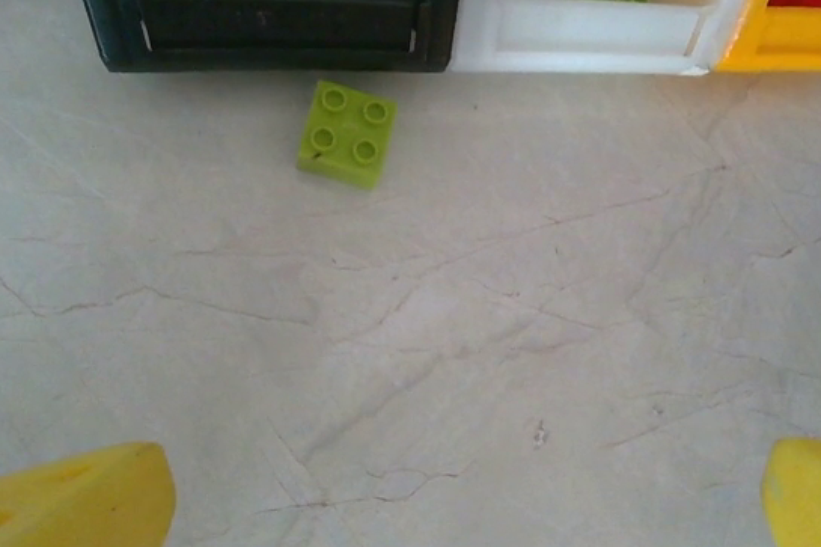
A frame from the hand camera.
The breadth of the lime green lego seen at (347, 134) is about 1.2 in.
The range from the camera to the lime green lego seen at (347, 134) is 8.8 in.
